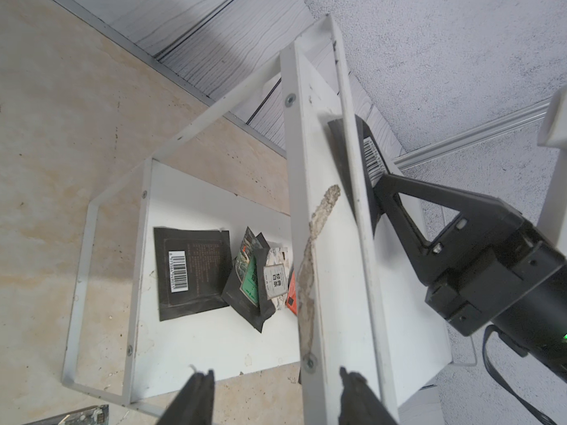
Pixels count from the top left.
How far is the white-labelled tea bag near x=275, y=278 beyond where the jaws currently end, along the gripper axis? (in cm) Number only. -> 22.1
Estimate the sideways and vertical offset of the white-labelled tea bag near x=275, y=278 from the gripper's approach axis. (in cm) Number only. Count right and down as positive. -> 1.0, 12.8
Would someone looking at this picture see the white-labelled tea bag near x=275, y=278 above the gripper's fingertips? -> yes
